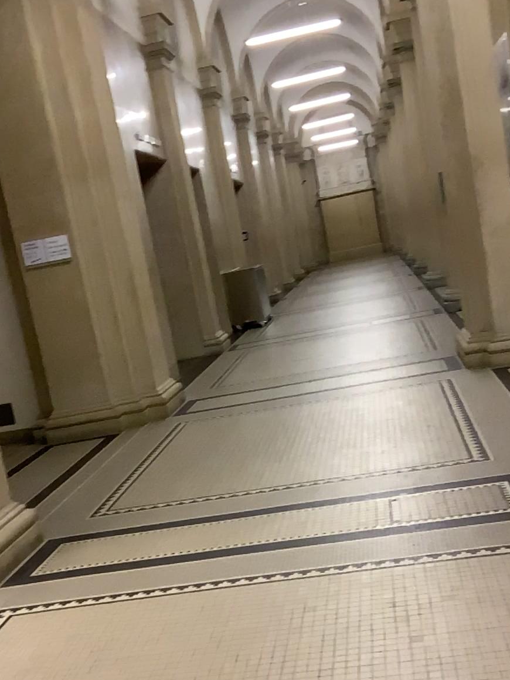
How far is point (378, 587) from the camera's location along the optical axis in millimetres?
3710

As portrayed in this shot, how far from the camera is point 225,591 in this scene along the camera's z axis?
3.96 meters

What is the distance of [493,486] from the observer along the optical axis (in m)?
4.61

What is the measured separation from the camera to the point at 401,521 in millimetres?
4438

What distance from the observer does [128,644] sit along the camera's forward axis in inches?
140
